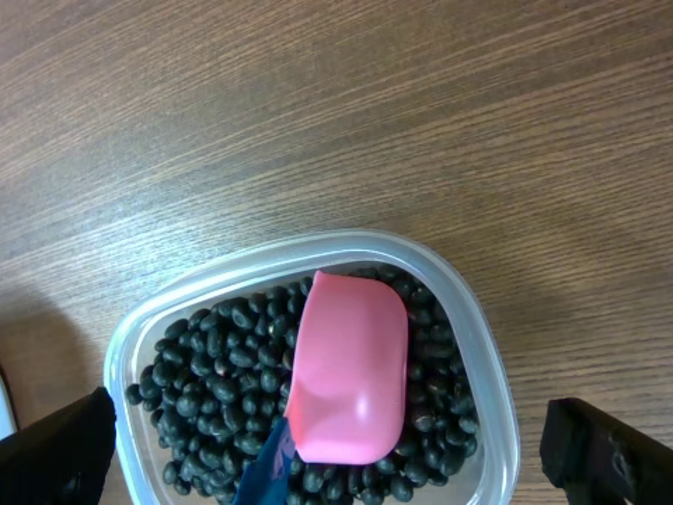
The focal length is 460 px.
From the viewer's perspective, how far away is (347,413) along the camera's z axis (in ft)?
0.511

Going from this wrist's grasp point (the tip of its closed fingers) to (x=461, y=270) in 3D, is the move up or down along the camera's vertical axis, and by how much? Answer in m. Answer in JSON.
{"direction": "up", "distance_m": 0.026}

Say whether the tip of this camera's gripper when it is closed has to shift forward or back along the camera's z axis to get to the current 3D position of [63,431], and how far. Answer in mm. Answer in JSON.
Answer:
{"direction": "back", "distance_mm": 18}

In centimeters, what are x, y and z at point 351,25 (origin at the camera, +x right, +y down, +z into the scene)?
(0.7, -11.4, 22.8)

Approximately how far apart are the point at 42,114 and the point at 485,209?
11.62 inches

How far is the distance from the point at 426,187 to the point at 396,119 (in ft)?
0.120

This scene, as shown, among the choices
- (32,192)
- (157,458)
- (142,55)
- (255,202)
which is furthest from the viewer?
(32,192)

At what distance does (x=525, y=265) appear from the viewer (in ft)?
0.673

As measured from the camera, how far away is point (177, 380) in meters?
0.198

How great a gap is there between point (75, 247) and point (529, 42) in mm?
293

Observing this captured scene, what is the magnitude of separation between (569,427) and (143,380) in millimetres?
172

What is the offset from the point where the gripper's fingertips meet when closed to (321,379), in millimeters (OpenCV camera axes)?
(-5, 9, 62)

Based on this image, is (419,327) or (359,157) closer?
(419,327)

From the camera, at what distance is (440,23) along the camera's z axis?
0.699 feet

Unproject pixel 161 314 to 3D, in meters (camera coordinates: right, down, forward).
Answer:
(-0.076, 0.027, 0.197)

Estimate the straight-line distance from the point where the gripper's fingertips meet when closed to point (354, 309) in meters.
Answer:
0.073

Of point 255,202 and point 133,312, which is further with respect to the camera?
point 255,202

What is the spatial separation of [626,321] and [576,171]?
6.7 cm

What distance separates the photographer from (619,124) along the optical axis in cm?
19.0

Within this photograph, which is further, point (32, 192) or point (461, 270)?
point (32, 192)

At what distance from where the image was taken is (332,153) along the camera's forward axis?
235mm

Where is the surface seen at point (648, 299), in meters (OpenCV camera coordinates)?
(0.131, 0.020, 0.189)

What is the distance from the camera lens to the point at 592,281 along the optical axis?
0.643ft

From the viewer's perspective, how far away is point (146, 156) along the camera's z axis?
0.277 m

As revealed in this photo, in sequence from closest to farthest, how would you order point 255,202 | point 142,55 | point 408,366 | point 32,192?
point 408,366 < point 255,202 < point 142,55 < point 32,192

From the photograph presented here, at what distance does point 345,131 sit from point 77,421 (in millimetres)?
184

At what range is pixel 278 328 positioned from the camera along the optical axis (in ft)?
0.629
